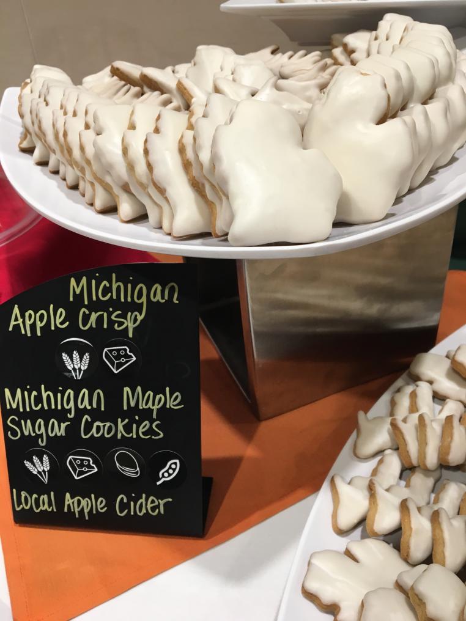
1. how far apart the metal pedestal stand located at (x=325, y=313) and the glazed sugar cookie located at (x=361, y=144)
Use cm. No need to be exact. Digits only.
15
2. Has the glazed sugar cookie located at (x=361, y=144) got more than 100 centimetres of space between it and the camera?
No
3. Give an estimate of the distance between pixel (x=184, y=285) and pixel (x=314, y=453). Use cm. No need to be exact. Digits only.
18
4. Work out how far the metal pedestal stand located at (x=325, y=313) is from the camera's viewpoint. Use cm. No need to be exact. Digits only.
62
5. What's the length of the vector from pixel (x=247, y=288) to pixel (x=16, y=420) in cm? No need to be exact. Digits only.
17
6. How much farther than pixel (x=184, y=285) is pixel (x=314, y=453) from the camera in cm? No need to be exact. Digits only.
11
